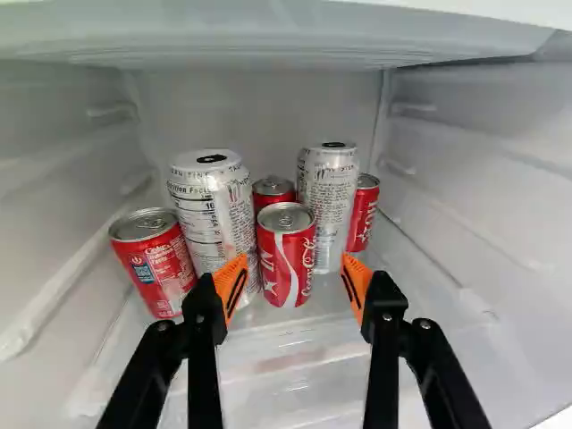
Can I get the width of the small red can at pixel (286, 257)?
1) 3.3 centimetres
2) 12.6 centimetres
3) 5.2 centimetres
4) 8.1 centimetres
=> 3
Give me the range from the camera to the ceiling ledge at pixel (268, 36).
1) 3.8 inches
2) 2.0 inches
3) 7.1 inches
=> 1
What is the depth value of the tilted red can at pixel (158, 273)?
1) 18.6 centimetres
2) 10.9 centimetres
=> 1
